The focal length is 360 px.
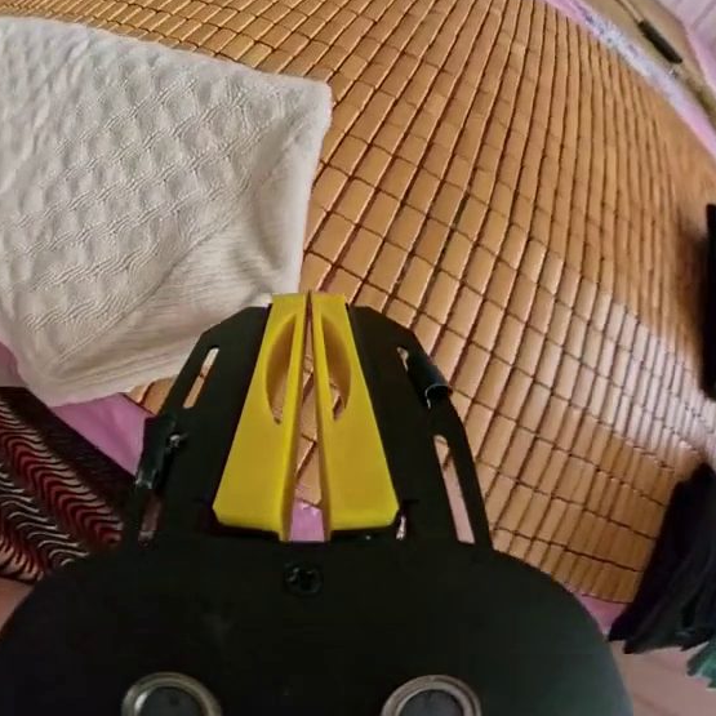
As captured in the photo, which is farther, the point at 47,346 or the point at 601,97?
the point at 601,97

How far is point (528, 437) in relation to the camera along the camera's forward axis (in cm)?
33.2

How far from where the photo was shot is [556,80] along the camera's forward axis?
40.0 centimetres

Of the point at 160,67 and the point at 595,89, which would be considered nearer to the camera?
the point at 160,67

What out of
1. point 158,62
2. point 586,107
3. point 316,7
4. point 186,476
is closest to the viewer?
point 186,476

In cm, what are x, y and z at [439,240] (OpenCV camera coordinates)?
(7.7, -10.6, 32.1)

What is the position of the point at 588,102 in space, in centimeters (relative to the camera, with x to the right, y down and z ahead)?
(38.4, -37.4, 41.8)

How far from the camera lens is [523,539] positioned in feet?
1.07

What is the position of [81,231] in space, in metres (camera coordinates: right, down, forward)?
(-0.233, -0.100, 0.236)

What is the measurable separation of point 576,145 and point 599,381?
31.0 cm

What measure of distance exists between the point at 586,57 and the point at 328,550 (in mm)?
802

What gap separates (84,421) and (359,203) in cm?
31.3

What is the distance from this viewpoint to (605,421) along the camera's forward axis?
360 mm

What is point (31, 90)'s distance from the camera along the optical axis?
21.0 cm

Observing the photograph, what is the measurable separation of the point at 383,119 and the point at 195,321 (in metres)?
0.28

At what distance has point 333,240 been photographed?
0.30m

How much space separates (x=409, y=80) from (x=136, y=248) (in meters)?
0.35

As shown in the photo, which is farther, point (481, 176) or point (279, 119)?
point (481, 176)

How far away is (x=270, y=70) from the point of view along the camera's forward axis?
295 mm

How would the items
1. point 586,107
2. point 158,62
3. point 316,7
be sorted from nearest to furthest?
point 158,62 → point 316,7 → point 586,107

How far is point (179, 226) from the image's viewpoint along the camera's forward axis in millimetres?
248

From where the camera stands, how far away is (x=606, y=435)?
0.36 meters

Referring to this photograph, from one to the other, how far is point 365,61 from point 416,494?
443 mm
